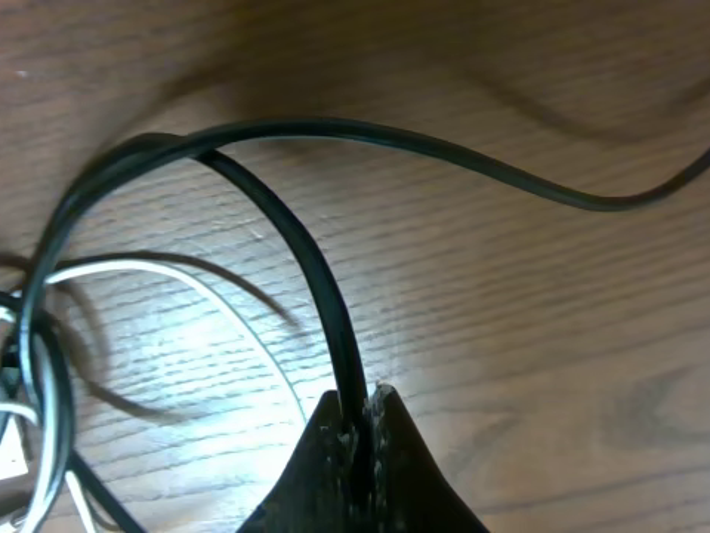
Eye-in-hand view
What's the depth of point (562, 237) in this frame?
0.18 meters
Estimate the real-world distance between point (463, 359) and point (497, 246).
0.05 meters
Camera-to-point (549, 364) range?
0.19 meters
How far does point (311, 206) lie from the point of view of this shot?
0.16 meters
